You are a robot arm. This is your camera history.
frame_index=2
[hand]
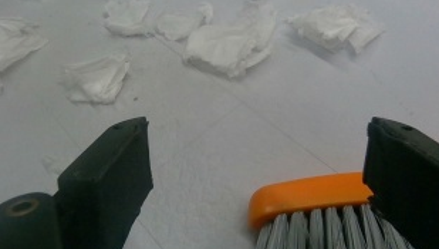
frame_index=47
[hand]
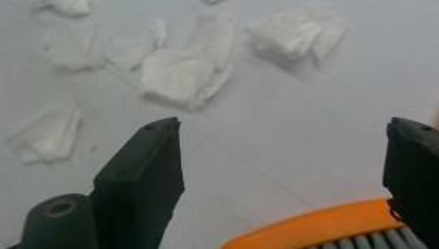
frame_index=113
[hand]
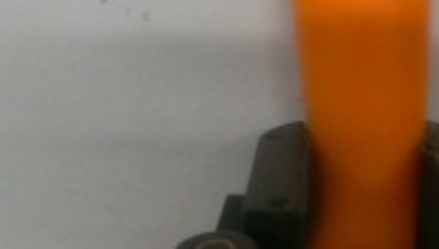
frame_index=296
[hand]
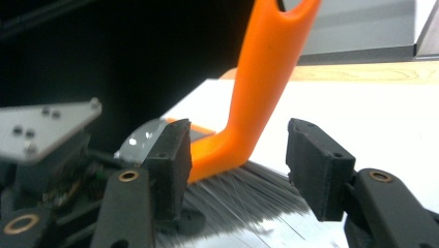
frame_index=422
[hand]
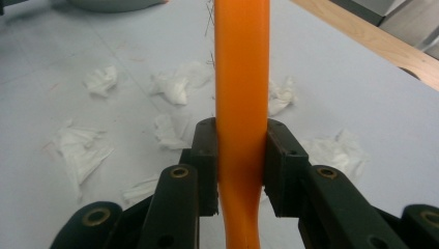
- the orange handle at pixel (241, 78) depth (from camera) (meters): 0.088
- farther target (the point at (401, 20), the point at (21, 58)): point at (401, 20)
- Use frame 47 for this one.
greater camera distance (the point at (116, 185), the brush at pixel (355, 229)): brush at pixel (355, 229)
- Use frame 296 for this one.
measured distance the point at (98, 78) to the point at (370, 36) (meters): 1.743
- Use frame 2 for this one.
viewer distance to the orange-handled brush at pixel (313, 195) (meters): 0.139
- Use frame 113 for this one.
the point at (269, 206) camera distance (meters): 0.070
